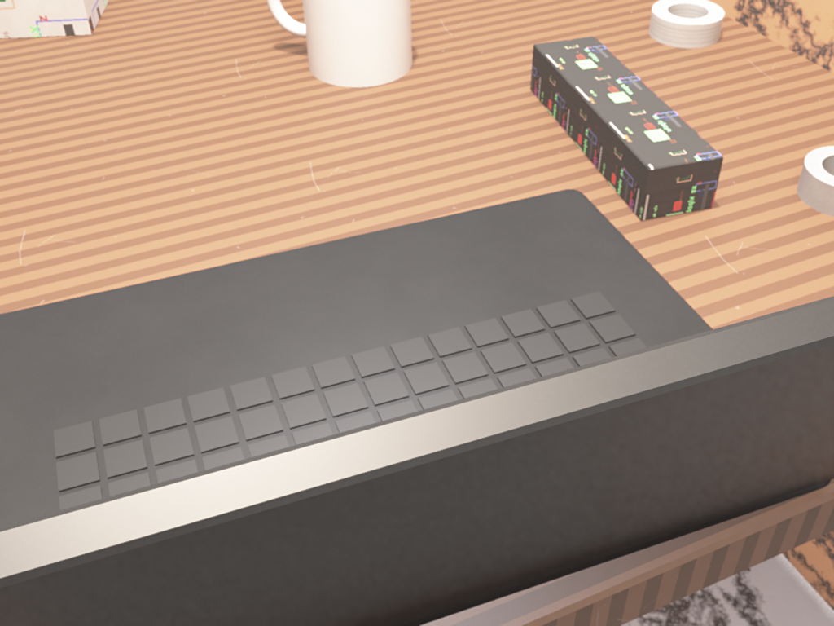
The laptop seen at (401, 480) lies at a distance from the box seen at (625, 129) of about 44 cm.
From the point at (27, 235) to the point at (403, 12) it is 30 cm.
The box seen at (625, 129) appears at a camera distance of 54 cm.
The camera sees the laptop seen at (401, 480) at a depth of 14 cm.
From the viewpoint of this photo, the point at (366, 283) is 47 cm away.
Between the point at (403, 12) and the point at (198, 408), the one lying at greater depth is the point at (403, 12).
